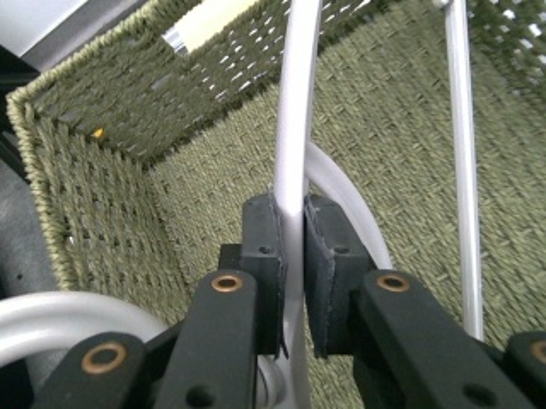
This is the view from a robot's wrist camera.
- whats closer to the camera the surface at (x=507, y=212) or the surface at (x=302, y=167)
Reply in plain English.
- Checking the surface at (x=507, y=212) against the surface at (x=302, y=167), the one with less depth is the surface at (x=302, y=167).
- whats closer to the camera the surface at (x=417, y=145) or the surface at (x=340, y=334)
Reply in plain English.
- Checking the surface at (x=417, y=145) against the surface at (x=340, y=334), the one with less depth is the surface at (x=340, y=334).
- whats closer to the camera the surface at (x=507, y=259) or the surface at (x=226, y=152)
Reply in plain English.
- Checking the surface at (x=507, y=259) against the surface at (x=226, y=152), the one with less depth is the surface at (x=507, y=259).
